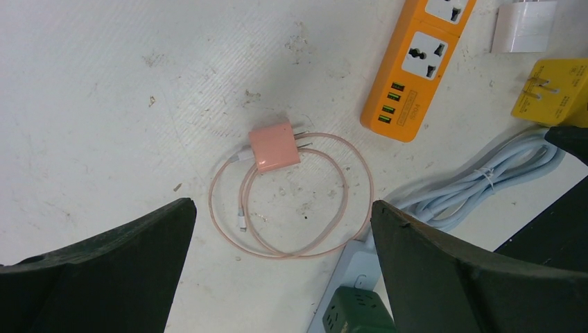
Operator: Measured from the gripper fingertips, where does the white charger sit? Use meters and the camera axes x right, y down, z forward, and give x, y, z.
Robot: (0.214, -0.154, 0.114)
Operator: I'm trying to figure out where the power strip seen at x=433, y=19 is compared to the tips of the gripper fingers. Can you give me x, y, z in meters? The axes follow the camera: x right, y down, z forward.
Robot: (0.127, -0.147, 0.107)
